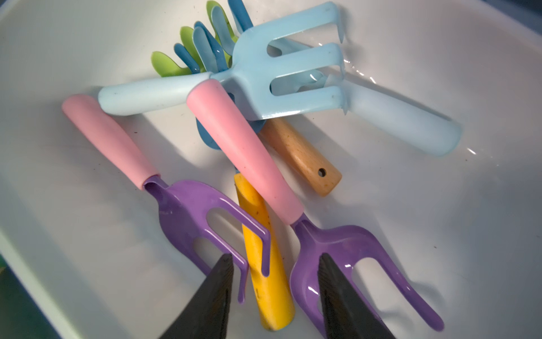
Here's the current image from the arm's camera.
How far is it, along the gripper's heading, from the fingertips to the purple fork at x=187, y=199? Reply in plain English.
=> Still 49 mm.
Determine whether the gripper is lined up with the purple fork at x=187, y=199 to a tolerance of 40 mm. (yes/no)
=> no
